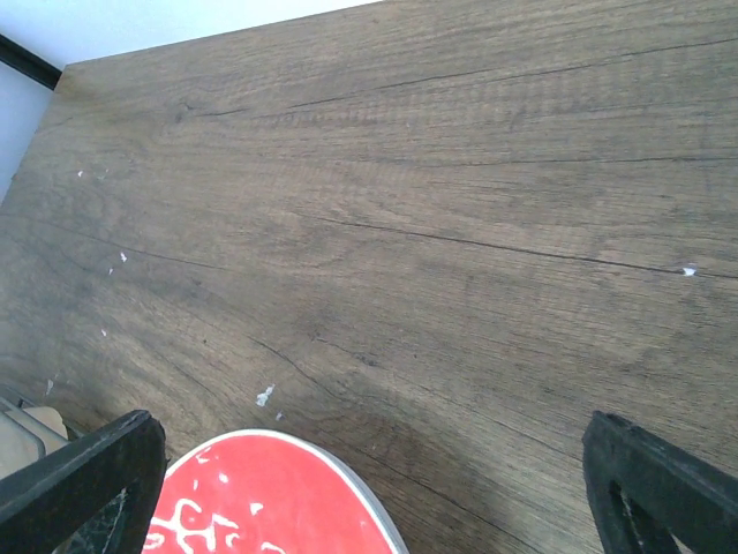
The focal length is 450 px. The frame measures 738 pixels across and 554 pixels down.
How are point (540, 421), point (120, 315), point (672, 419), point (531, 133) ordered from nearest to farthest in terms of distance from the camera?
point (672, 419) → point (540, 421) → point (531, 133) → point (120, 315)

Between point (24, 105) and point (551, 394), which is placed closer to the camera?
point (551, 394)

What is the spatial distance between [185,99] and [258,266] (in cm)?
23.4

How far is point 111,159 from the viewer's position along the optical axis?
48.9 centimetres

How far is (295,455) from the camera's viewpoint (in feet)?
0.683

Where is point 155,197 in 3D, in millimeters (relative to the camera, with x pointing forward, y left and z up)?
(414, 196, 73)

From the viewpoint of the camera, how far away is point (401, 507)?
0.210m

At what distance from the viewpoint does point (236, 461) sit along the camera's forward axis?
0.750 feet

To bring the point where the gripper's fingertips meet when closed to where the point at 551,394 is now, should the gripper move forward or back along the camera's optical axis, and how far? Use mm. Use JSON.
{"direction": "forward", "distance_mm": 95}

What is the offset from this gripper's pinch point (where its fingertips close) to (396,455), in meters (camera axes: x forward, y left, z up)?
(0.124, -0.013, -0.053)

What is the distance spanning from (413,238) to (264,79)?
8.71 inches

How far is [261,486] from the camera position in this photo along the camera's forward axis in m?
0.220

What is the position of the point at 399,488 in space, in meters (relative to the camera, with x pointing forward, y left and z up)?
(0.213, -0.016, -0.101)

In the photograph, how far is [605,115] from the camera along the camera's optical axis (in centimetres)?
21.2

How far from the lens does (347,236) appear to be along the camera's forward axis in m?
0.277

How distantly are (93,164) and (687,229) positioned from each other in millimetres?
562

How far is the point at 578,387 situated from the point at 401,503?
97 mm

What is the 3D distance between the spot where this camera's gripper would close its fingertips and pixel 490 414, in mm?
122

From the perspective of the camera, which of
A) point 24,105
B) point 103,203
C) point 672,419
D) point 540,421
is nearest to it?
point 672,419

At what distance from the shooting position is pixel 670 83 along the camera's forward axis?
201 millimetres

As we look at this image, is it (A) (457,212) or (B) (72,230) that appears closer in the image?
(A) (457,212)

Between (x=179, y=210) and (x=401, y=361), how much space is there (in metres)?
0.257

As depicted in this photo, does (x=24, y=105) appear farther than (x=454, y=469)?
Yes

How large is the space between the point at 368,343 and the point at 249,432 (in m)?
0.076

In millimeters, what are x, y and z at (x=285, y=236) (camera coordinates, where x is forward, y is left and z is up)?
(306, 55, 28)

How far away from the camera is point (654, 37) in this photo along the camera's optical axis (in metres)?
0.211

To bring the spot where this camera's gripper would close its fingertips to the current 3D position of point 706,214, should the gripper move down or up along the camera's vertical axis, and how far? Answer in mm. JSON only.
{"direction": "up", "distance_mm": 60}
